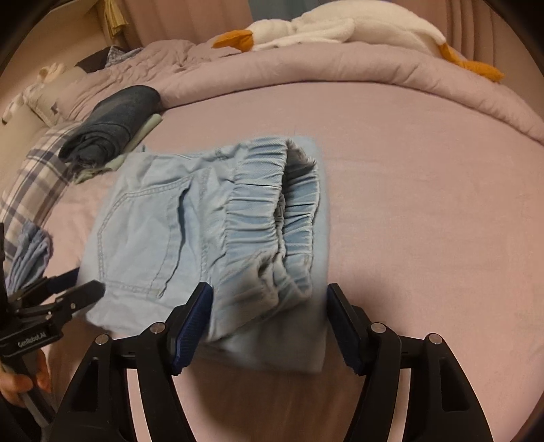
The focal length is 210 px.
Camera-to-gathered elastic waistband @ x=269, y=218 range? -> ~9.6 cm
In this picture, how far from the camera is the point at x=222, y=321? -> ~8.5 cm
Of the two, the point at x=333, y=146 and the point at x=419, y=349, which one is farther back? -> the point at x=333, y=146
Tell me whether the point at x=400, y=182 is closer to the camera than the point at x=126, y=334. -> no
